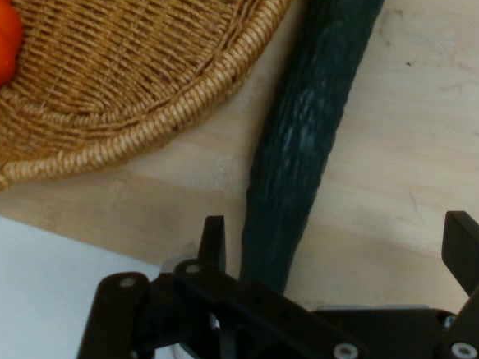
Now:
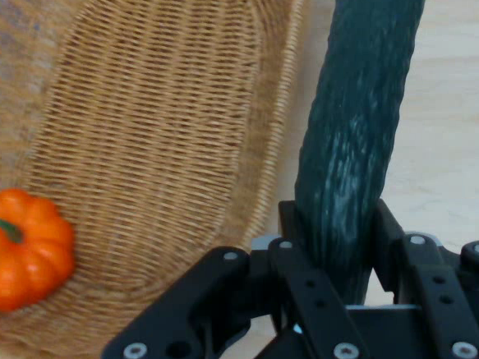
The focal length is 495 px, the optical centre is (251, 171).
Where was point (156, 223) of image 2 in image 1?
[126, 42]
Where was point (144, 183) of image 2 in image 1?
out of view
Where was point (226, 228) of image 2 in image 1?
[210, 65]
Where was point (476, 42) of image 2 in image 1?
out of view
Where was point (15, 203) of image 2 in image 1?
out of view
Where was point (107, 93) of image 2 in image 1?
out of view
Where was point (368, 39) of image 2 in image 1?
out of view
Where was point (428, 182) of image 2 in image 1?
[474, 59]
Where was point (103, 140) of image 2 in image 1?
out of view
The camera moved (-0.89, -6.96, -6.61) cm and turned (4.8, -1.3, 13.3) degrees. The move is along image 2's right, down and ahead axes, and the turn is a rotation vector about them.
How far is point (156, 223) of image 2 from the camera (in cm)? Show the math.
Same point in image 1: (126, 42)
Lens distortion: small
Without the rotation = (126, 42) rotated by (-4.8, 1.3, -13.3) degrees = (119, 116)
Shift in y = 116 - 223 = -107 px
Pixels from centre = 116 - 171 = -55 px
Depth = (focal length * move down - pixels from centre * move ahead) / shift = (495 * (-6.96) - (-55) * (-6.61)) / (-107) = (-3445.2 - 363.55) / (-107) = -3808.75 / (-107) = 35.6 cm
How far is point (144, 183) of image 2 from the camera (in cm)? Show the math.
Same point in image 1: out of view, so can't triangulate
Estimated depth ~ 37.2 cm
